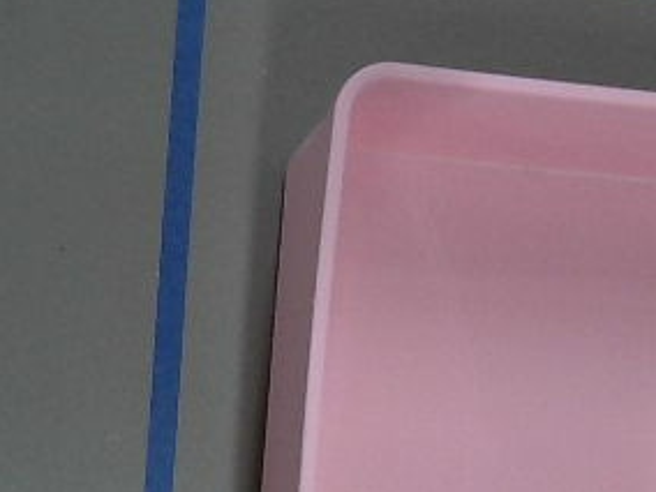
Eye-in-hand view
As the crow flies, the surface at (225, 31) to the surface at (28, 343) is 13 cm.
Along the camera's viewing axis, the surface at (28, 343) is 37 cm out.
The front-to-back separation from the surface at (333, 139) back to the surface at (3, 451) is 7 cm.
Along the camera's viewing axis, the surface at (47, 368) is 37 cm out.
The surface at (3, 451) and the surface at (47, 368) are 3 cm apart.
Relative to the camera, the surface at (259, 179) sits at a depth of 39 cm.
The 3D distance between the surface at (259, 179) and the surface at (333, 139) comes to 10 cm.
The picture puts the surface at (225, 31) at a depth of 38 cm.
